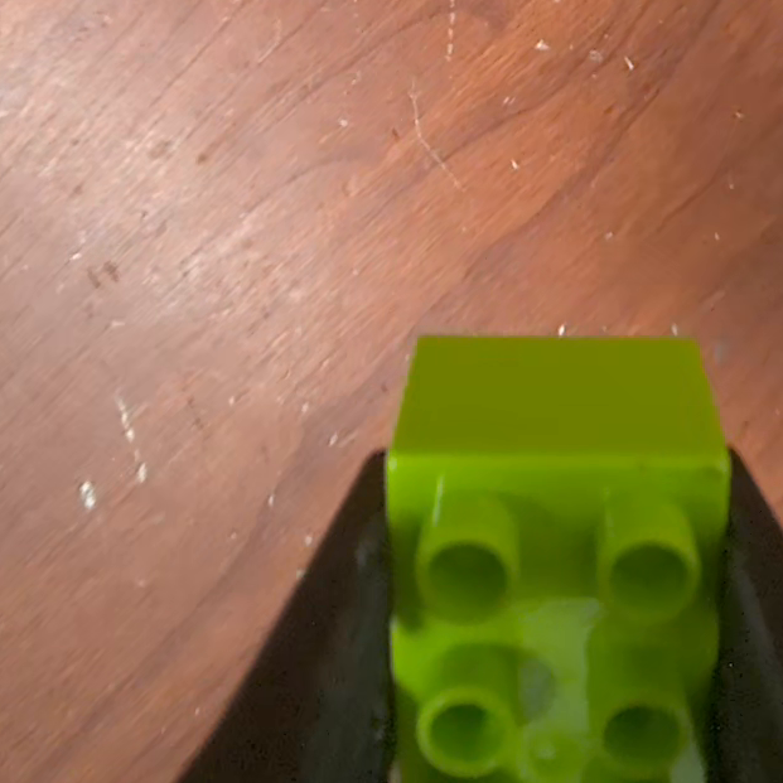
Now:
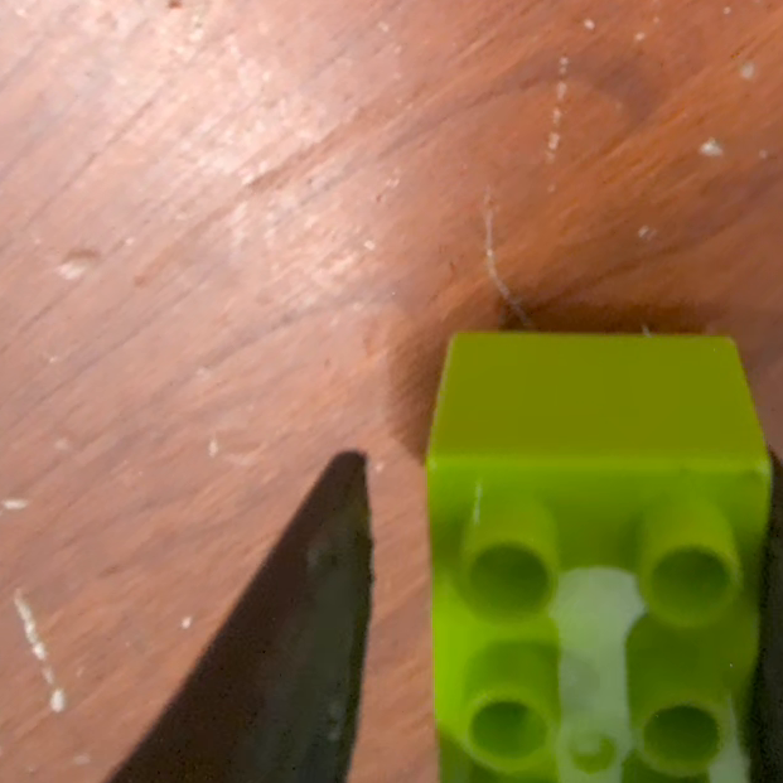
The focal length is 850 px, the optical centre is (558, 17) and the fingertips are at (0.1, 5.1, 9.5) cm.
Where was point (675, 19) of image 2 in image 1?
out of view
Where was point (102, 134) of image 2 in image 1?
[180, 64]
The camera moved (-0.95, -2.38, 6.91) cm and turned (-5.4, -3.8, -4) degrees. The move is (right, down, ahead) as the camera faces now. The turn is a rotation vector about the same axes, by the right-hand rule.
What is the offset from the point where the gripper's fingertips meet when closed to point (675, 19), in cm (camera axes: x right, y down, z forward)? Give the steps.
Same point in image 1: out of view, so can't triangulate
Depth by eye ≈ 9.1 cm
Right of the camera = (x - centre x) × depth / focal length = (675 - 558) × 9.1 / 850 = 1.3 cm
Down from the camera = (y - centre y) × depth / focal length = (19 - 17) × 9.1 / 850 = 0.0 cm
Offset = (right, down, depth) - fingertips = (1.3, 0.0, 9.1) - (0.1, 5.1, 9.5) = (1.2, -5.1, -0.4) cm
Between the fingers? no
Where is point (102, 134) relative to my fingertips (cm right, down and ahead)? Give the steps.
Same point in image 1: (180, 64)
Lens distortion: small
With the camera's turn undone = (180, 64) rotated by (5.4, 3.8, 4) degrees = (246, -40)
Shift in y = -40 - 134 = -174 px
Pixels from centre = -40 - 17 = -57 px
Depth = (focal length × move down - pixels from centre × move ahead) / shift = (850 × (-2.38) - (-57) × 6.91) / (-174) = (-2023 - (-393.87)) / (-174) = -1629.13 / (-174) = 9.4 cm
Right of the camera = (x - centre x) × depth / focal length = (102 - 558) × 9.4 / 850 = -5.0 cm
Down from the camera = (y - centre y) × depth / focal length = (134 - 17) × 9.4 / 850 = 1.3 cm
Offset = (right, down, depth) - fingertips = (-5.0, 1.3, 9.4) - (0.1, 5.1, 9.5) = (-5.1, -3.8, -0.1) cm
Between the fingers? no
